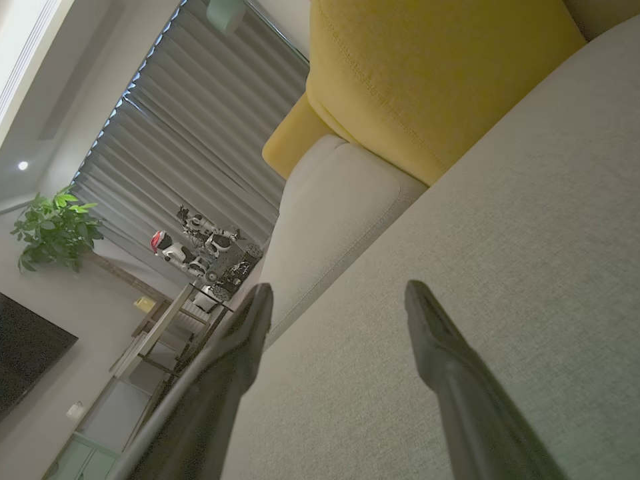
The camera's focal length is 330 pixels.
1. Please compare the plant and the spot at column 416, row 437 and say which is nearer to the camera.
the spot at column 416, row 437
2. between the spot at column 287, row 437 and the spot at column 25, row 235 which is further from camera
the spot at column 25, row 235
